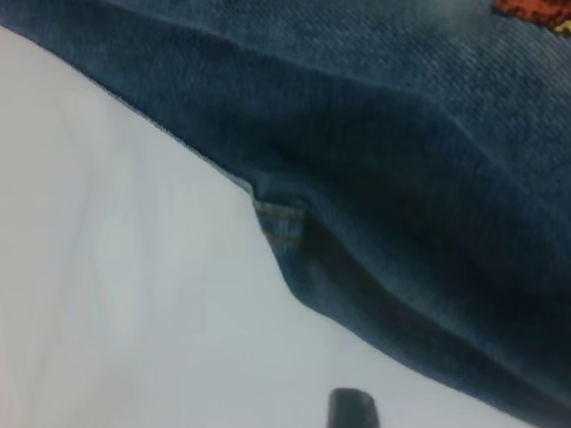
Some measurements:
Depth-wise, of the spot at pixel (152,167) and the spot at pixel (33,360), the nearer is the spot at pixel (152,167).
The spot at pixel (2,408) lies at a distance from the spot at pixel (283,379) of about 7 inches.
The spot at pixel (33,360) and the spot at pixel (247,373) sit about 5 inches from each other.
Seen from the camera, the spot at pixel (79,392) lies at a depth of 12 inches.
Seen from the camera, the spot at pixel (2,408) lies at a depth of 14 inches.
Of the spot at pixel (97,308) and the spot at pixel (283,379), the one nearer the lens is the spot at pixel (283,379).
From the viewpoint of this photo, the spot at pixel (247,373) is 10 inches away.
